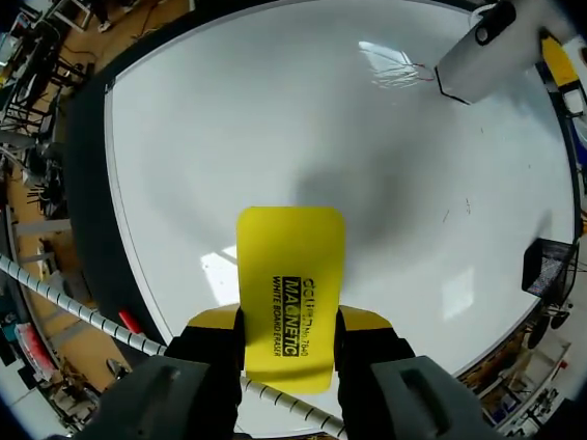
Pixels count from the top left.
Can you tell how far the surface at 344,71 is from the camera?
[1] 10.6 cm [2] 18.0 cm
2
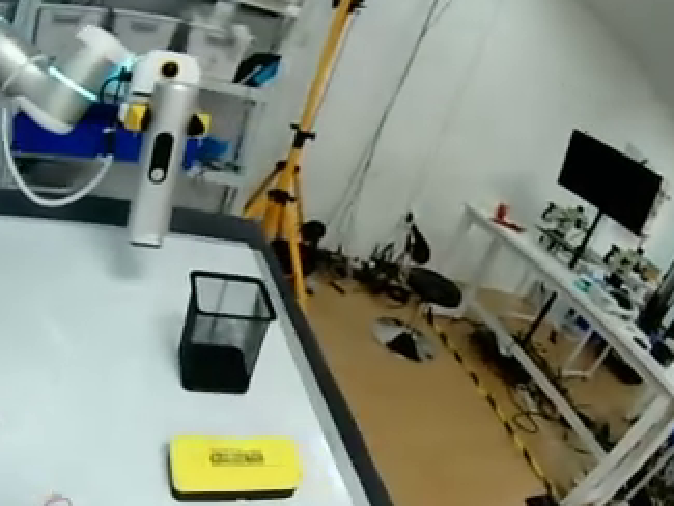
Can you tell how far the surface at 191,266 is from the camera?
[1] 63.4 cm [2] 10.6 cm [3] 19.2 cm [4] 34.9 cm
1
